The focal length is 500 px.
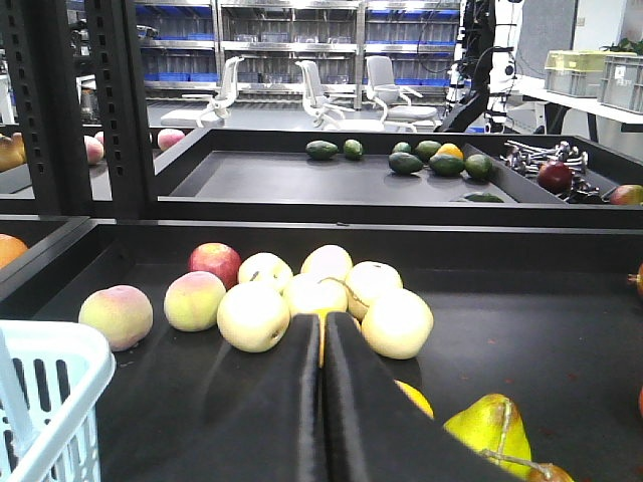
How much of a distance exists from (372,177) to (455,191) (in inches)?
8.79

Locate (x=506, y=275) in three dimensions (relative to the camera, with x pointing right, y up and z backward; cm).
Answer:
(30.6, -8.2, -81.1)

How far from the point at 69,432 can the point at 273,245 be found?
54.2cm

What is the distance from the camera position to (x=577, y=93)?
8.525 feet

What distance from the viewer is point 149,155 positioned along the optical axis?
0.872 meters

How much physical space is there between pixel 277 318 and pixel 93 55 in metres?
0.489

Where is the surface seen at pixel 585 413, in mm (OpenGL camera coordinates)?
(273, -193, -513)

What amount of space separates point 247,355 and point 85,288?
281mm

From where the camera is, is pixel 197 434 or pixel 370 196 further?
pixel 370 196

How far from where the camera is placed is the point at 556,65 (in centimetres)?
278.8

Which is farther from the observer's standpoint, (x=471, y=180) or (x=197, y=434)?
(x=471, y=180)

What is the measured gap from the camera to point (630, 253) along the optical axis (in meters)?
0.801

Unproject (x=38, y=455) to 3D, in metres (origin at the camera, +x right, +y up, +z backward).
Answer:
(-0.144, -0.118, -0.258)

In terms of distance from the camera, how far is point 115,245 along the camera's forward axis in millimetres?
807

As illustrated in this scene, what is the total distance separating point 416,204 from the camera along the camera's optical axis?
35.95 inches

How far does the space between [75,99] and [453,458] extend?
3.012 ft

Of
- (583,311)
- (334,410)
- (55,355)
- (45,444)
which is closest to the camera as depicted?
(334,410)

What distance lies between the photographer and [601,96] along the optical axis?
2.356 m

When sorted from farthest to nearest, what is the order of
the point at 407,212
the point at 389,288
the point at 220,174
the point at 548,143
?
1. the point at 548,143
2. the point at 220,174
3. the point at 407,212
4. the point at 389,288

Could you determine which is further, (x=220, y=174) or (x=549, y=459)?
(x=220, y=174)

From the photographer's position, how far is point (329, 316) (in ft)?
0.373

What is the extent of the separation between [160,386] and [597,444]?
444mm

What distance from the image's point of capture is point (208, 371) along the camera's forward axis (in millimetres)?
573
